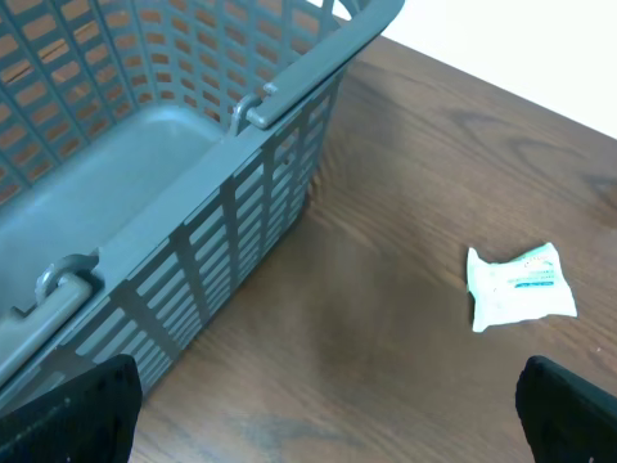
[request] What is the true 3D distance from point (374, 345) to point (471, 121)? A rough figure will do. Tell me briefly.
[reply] The straight-line distance between point (374, 345) and point (471, 121) is 350 mm.
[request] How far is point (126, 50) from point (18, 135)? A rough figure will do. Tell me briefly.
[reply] The 3D distance between point (126, 50) and point (18, 135) comes to 135 mm.
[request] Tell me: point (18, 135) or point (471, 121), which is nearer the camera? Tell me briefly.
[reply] Checking point (18, 135) against point (471, 121), the one with less depth is point (18, 135).
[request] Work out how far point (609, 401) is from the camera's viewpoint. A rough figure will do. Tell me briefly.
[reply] Point (609, 401) appears at a camera distance of 68 mm.
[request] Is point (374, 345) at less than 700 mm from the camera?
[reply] yep
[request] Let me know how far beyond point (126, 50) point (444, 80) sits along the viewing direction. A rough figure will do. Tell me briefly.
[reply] Measured from the camera, point (444, 80) sits behind point (126, 50) by 169 mm.
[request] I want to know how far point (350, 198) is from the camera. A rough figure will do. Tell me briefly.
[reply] Seen from the camera, point (350, 198) lies at a depth of 497 mm.
